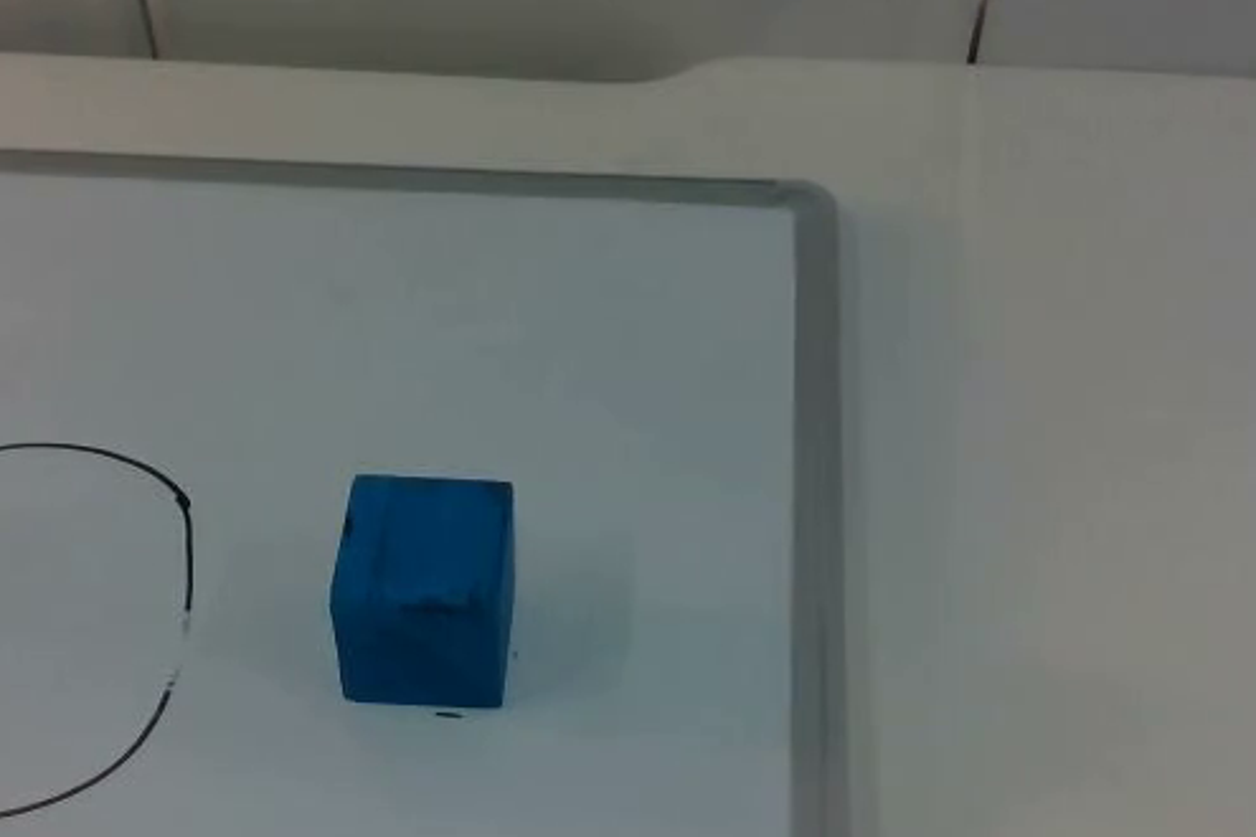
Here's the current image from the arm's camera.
The blue cube located at (425, 577) stays where it is. Does the whiteboard located at (46, 419) need to be moved left or right to reach it?
=> Right
Say whether the whiteboard located at (46, 419) appears up or down from the blue cube located at (425, 577) in the image.
=> Up
Is the width of the blue cube located at (425, 577) greater than 0.03m? Write 1 for yes and 0 for no.
=> 1
